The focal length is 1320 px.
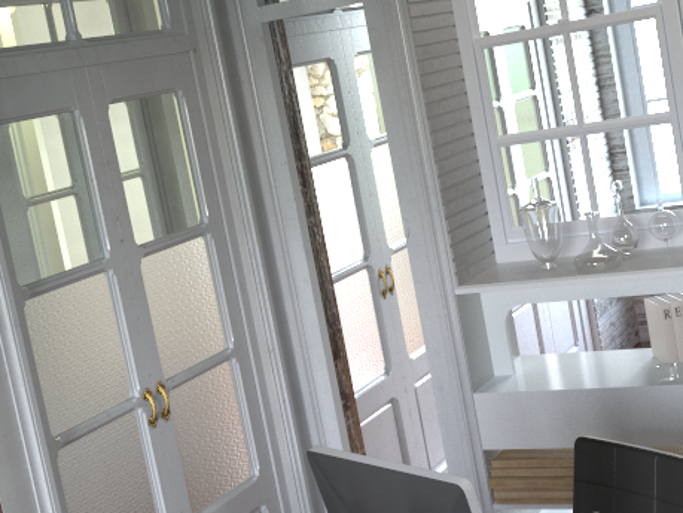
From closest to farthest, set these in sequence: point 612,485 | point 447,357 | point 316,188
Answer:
1. point 612,485
2. point 447,357
3. point 316,188

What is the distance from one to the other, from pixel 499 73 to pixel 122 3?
1236 mm

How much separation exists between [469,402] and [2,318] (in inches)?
62.1

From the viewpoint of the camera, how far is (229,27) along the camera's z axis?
4.31 m

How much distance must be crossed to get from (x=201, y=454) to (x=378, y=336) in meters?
1.25

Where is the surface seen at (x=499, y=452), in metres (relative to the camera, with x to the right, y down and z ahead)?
(0.52, 0.64, 4.34)

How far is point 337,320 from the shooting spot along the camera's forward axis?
4616 millimetres

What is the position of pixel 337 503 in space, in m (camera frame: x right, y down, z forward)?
(-0.01, 0.49, 2.63)

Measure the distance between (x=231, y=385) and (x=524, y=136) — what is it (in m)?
1.25

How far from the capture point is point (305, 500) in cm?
444

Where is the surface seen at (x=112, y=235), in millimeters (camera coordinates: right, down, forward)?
(-655, -60, 3779)

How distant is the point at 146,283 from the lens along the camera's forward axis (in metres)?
3.92

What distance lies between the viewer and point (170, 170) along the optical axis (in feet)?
13.4

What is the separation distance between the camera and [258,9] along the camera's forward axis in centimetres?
425

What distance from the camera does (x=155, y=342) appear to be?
391 cm

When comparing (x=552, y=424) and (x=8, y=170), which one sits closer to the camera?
(x=8, y=170)

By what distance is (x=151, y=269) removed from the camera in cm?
395

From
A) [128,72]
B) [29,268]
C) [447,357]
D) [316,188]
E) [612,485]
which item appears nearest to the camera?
[612,485]

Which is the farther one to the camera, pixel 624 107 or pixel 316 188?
pixel 316 188

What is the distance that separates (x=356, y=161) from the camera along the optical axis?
5084 mm

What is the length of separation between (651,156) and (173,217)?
1504 mm

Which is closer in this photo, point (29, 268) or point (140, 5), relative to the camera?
point (29, 268)

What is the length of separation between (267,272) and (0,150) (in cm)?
116
